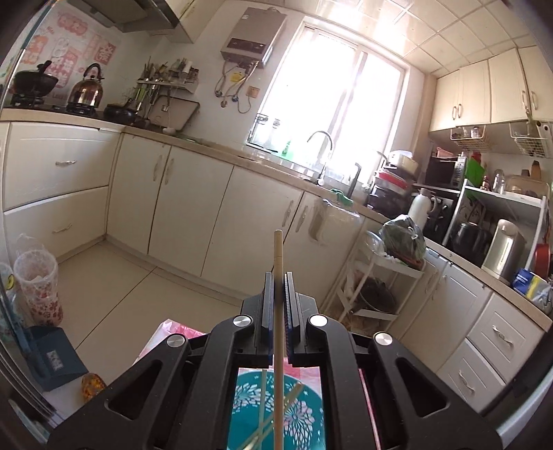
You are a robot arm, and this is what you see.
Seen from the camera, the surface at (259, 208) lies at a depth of 1077 millimetres.
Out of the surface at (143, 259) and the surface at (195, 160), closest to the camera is the surface at (195, 160).
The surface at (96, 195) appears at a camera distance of 918 millimetres.
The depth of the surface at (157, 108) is 1278 millimetres.
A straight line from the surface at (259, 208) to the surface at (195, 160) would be 417 millimetres long.
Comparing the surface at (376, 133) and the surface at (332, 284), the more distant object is the surface at (376, 133).
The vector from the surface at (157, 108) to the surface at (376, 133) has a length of 1801 millimetres.
